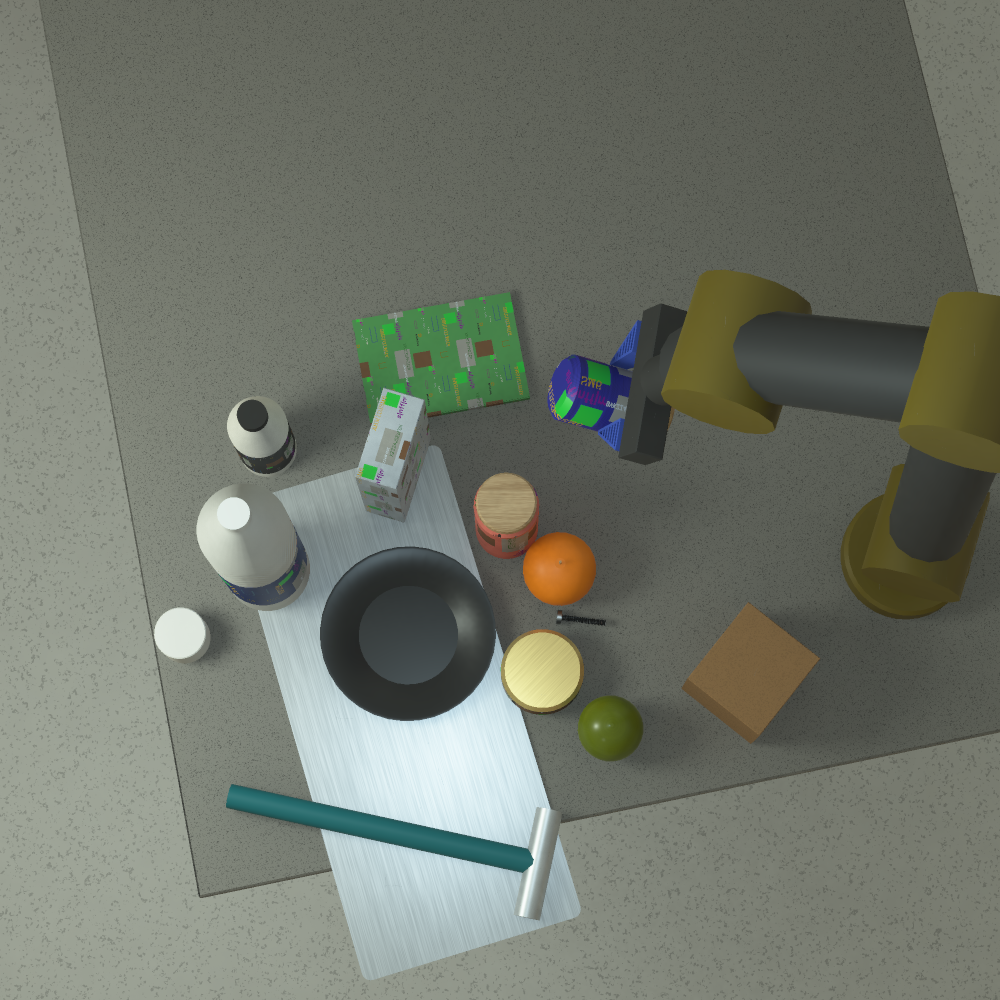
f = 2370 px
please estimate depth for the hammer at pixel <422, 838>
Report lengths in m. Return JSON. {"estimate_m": 2.4}
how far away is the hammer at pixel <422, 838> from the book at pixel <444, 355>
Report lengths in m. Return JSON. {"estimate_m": 0.5}
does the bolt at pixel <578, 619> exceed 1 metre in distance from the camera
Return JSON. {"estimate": true}
